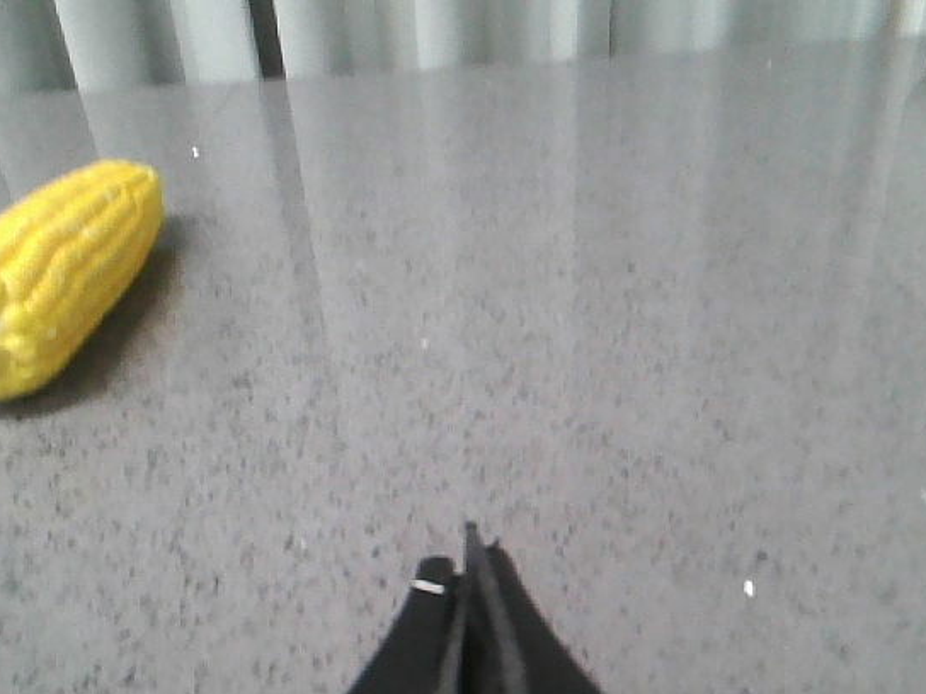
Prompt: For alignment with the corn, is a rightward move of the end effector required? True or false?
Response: false

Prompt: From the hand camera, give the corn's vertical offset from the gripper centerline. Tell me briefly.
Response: 0.3 centimeters up relative to the gripper axis.

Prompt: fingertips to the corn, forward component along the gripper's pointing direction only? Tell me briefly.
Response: The corn: 15.8 centimeters.

